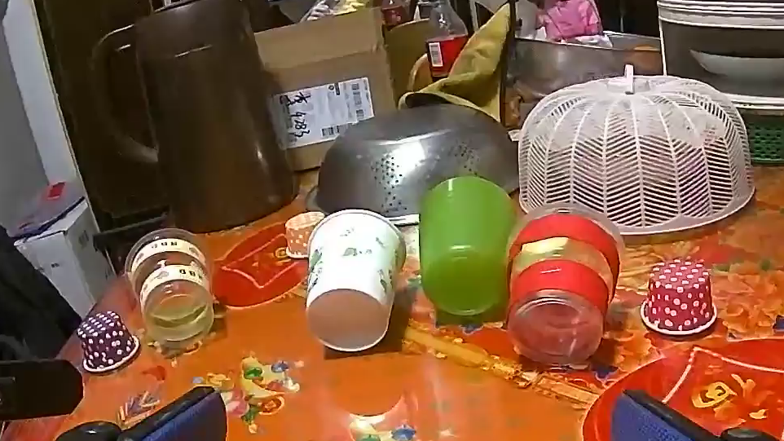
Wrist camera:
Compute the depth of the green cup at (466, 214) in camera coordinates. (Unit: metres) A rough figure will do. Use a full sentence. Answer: Along the camera's viewing axis, the green cup at (466, 214) is 0.39 m out.
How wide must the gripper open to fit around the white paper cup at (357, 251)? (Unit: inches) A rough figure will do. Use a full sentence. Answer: Width-wise, the white paper cup at (357, 251) comes in at 2 in.
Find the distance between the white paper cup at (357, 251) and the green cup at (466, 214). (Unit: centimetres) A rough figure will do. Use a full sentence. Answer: In the real scene, the white paper cup at (357, 251) and the green cup at (466, 214) are separated by 7 cm, point to point.
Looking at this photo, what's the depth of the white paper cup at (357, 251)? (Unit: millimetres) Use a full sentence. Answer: The camera is separated from the white paper cup at (357, 251) by 371 mm.
